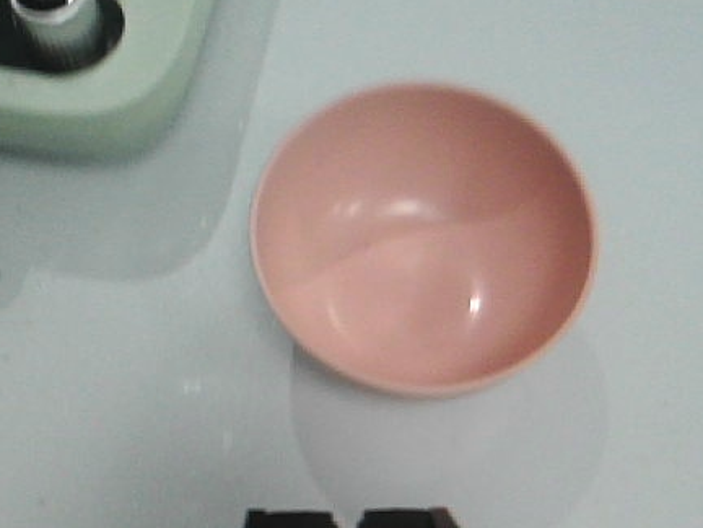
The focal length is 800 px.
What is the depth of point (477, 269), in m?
0.349
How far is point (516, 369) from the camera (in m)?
0.307
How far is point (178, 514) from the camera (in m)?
0.326
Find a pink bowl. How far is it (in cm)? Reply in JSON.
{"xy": [423, 246], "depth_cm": 35.1}
